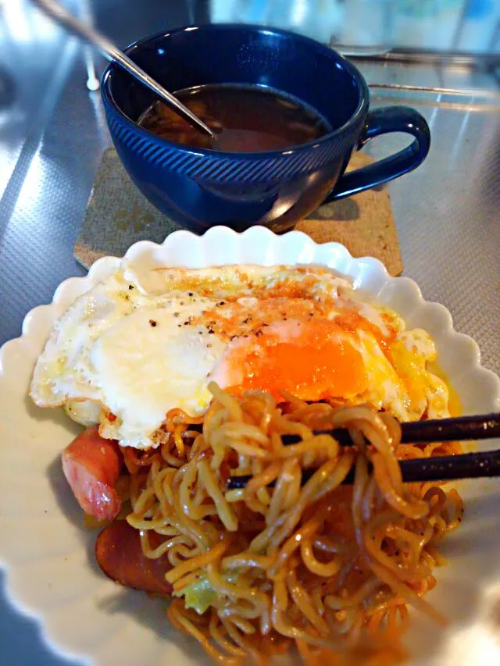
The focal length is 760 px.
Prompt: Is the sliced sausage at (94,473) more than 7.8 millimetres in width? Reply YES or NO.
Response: YES

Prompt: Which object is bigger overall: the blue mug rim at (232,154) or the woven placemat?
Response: woven placemat

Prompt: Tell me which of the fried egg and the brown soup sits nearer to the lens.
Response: fried egg

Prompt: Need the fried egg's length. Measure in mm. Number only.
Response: 145

